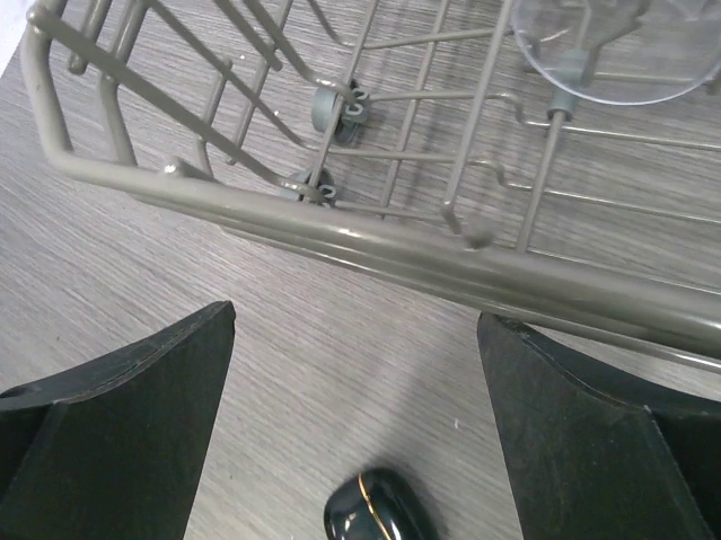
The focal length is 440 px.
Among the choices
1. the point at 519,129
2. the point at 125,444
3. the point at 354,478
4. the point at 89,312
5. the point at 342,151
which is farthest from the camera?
the point at 89,312

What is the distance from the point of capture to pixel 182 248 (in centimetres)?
27.8

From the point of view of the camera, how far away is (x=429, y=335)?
216 mm

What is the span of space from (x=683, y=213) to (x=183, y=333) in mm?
204

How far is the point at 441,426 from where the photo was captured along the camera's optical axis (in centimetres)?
20.6

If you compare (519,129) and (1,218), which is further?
(1,218)

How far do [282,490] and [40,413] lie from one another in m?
0.188

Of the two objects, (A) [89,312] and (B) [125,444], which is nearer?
(B) [125,444]

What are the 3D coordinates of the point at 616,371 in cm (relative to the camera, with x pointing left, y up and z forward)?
(-5.4, -2.1, 9.2)

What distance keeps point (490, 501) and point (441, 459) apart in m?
0.026

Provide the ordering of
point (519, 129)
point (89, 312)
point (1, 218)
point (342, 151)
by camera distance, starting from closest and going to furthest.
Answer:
point (519, 129), point (342, 151), point (89, 312), point (1, 218)

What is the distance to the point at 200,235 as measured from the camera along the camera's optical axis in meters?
0.276

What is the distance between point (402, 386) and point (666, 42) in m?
0.195

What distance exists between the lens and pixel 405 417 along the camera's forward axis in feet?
0.696

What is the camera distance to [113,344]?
0.924 ft

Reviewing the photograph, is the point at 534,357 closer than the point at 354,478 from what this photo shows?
Yes

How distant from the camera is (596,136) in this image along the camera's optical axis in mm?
209

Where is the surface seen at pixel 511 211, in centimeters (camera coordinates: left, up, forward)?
(-7.4, 2.9, 21.5)

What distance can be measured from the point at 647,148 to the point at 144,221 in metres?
0.292

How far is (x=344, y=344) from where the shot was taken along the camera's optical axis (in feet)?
0.754

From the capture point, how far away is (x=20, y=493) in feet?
0.200

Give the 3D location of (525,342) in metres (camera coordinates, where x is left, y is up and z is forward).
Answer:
(-0.041, -0.018, 0.110)

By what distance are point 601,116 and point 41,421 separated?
238 millimetres
